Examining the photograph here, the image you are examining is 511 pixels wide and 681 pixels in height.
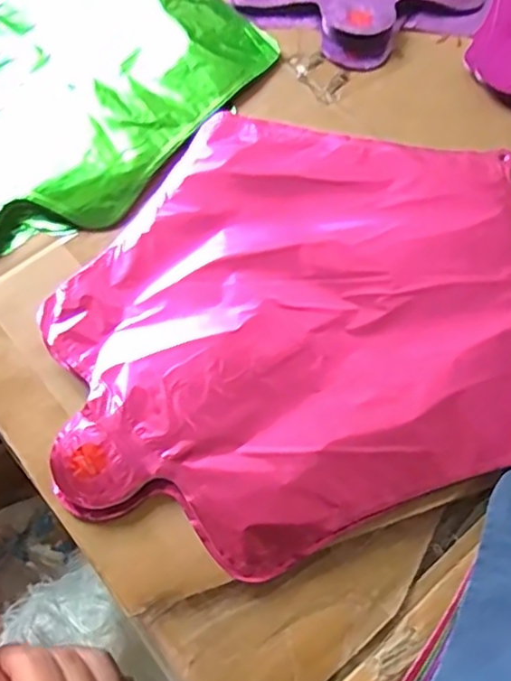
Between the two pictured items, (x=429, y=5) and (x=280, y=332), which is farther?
(x=429, y=5)

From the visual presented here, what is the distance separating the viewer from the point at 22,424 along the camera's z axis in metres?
0.284

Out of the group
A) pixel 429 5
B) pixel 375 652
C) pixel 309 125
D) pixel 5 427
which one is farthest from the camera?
pixel 429 5

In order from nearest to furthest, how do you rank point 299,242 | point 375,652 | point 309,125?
1. point 375,652
2. point 299,242
3. point 309,125

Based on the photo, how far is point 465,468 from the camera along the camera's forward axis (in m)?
0.257

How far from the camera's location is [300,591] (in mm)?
244

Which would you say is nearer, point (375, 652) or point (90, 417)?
point (375, 652)

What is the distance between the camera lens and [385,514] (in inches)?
9.89

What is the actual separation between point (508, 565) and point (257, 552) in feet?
0.326

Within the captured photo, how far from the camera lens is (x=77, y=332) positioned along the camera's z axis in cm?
29.6

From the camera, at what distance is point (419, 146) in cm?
34.9

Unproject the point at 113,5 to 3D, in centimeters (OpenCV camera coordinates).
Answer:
(-9.2, -21.7, 42.3)

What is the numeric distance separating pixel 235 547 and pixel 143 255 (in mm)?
152

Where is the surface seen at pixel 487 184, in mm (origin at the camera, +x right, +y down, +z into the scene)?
(122, -81, 331)

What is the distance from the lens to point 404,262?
306 millimetres

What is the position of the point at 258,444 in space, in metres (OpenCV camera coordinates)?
(0.001, 0.045, 0.263)

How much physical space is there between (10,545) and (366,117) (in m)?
0.646

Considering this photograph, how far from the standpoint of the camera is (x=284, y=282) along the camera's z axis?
1.003 feet

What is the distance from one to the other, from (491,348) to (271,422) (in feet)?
0.346

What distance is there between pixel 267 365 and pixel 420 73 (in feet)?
0.716

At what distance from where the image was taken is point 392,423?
26.5cm

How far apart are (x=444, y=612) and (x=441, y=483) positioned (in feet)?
0.166
